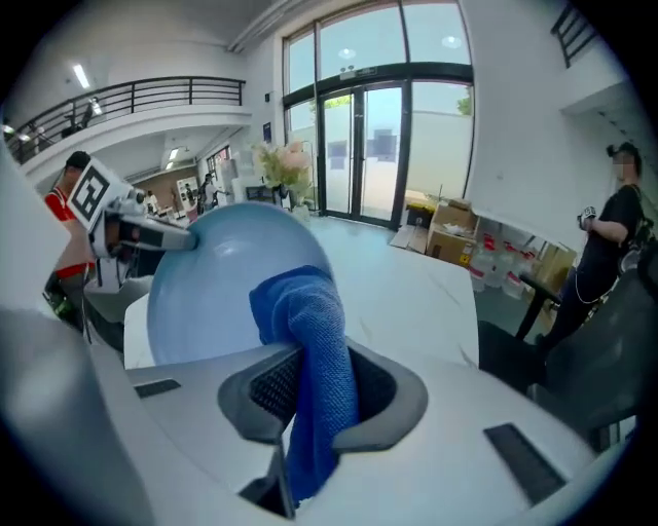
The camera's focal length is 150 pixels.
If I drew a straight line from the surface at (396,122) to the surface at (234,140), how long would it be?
427.5 cm

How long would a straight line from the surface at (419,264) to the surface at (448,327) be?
20.3 cm

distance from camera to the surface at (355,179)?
253.4 cm

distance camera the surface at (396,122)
174.0 cm

